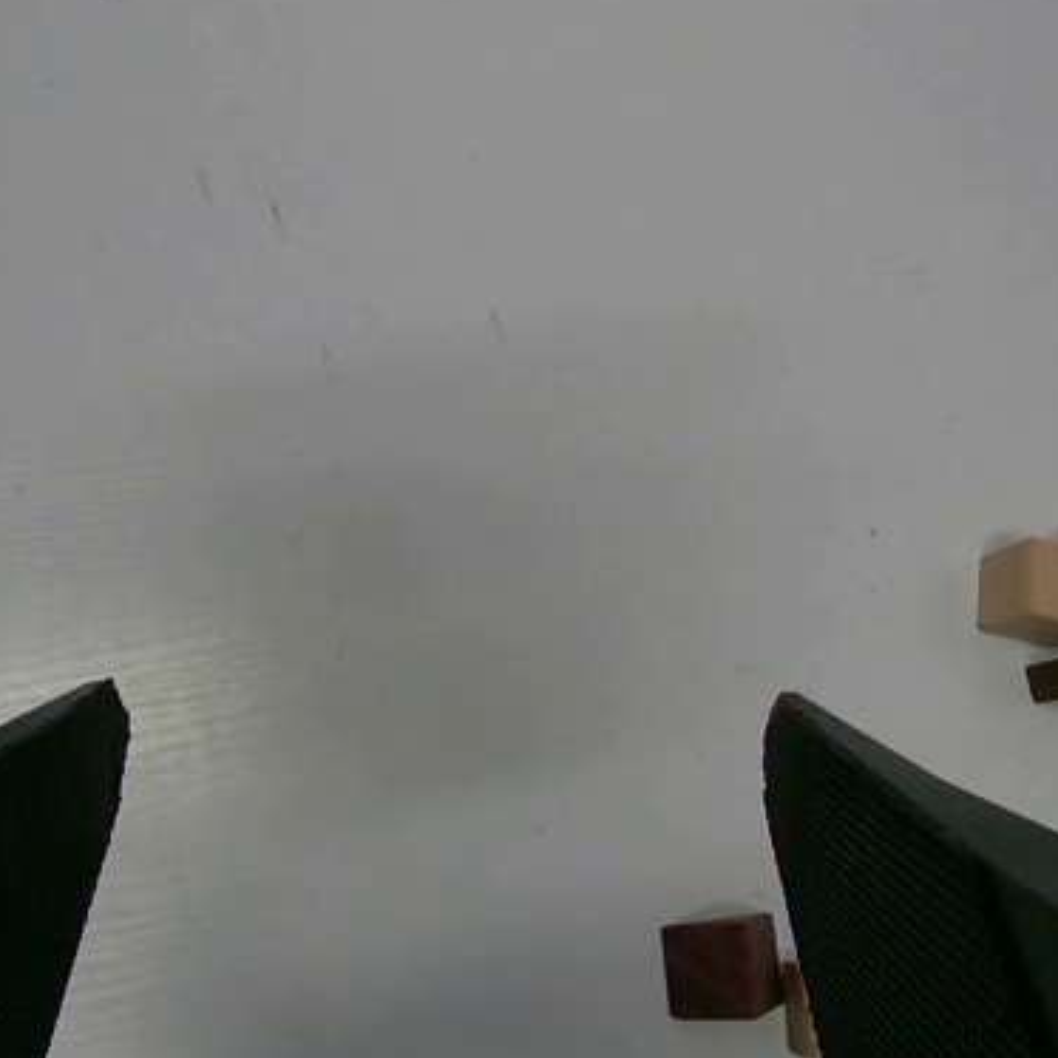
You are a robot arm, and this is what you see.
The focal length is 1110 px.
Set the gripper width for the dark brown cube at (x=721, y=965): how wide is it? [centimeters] 3.7
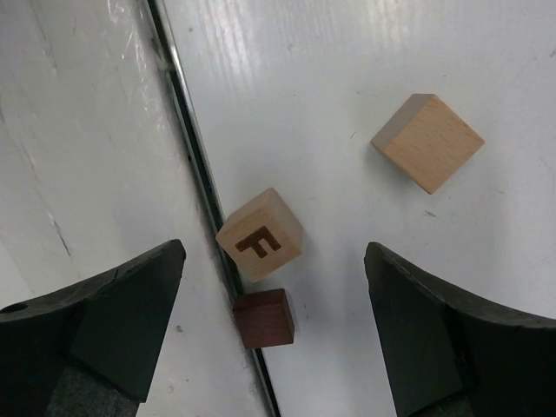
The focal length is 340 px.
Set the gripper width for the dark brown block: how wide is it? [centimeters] 3.2
